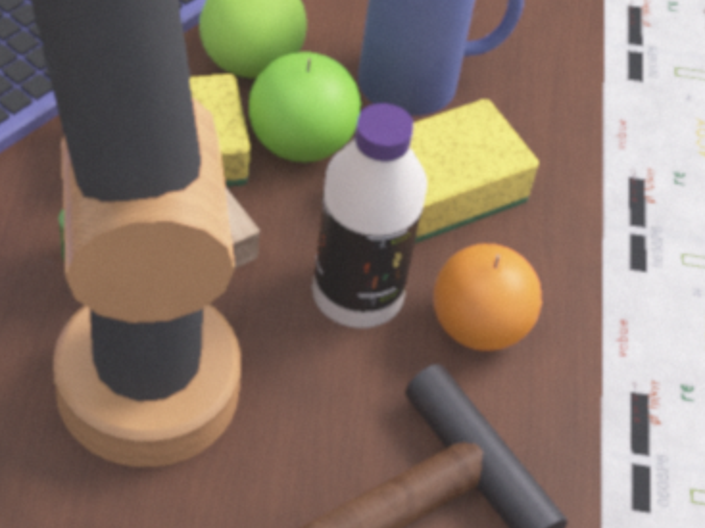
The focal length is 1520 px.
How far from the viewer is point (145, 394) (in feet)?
2.631

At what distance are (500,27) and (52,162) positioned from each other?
1.002ft

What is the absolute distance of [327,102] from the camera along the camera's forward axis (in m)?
0.924

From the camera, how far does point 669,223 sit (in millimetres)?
2114

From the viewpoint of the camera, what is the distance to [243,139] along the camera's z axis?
930 mm

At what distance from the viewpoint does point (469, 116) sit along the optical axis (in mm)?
954

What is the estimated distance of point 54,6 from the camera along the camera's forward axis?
1.915 ft

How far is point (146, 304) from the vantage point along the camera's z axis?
0.717 m

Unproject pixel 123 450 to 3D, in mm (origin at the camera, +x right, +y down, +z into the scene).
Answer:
(-122, 99, 807)

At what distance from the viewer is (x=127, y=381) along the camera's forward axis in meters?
0.794

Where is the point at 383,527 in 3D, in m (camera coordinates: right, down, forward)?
(0.015, 0.135, 0.794)

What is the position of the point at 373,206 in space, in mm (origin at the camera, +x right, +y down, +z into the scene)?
(11, -31, 812)

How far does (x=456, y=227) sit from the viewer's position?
94.5 centimetres
